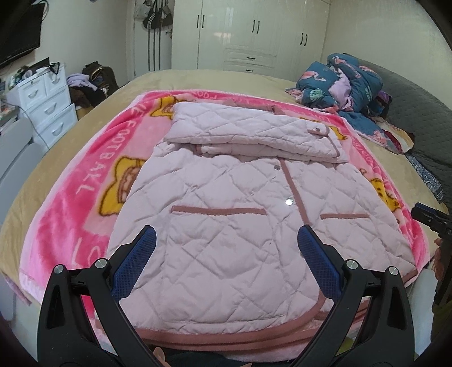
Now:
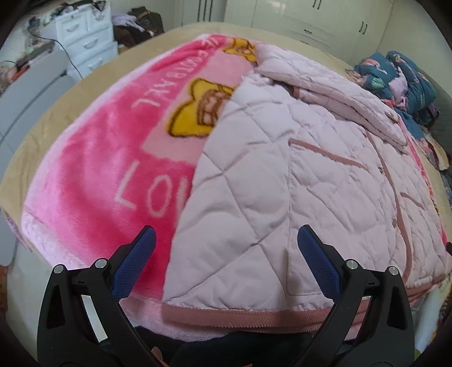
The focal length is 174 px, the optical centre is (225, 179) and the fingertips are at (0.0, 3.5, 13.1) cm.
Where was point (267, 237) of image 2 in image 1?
[146, 284]
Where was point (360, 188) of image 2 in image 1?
[239, 235]
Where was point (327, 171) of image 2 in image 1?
[199, 229]
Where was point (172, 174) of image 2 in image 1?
[100, 245]
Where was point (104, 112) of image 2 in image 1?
[59, 199]
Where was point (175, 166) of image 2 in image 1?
[102, 239]
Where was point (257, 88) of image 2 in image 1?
[158, 161]
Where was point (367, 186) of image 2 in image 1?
[249, 231]
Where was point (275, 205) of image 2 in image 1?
[149, 262]
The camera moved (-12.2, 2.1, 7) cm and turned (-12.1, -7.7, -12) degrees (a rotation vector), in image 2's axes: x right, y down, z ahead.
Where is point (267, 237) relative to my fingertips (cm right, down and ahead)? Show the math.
In image 1: (146, 284)
Lens distortion: too large to triangulate
Estimated depth ≈ 12.4 cm
Right of the camera ≈ 3.2 cm
Down from the camera ≈ 4.4 cm
From the fingertips = (right, down, depth) − fingertips = (3.2, 4.4, 12.4) − (0.0, 3.5, 13.1) = (3.2, 0.9, -0.7) cm
Between the fingers? maybe
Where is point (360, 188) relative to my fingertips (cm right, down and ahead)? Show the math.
In image 1: (239, 235)
Lens distortion: too large to triangulate
Estimated depth ≈ 16.3 cm
Right of the camera ≈ 16.3 cm
Down from the camera ≈ 1.0 cm
From the fingertips = (right, down, depth) − fingertips = (16.3, 1.0, 16.3) − (0.0, 3.5, 13.1) = (16.3, -2.5, 3.2) cm
Between the fingers? no
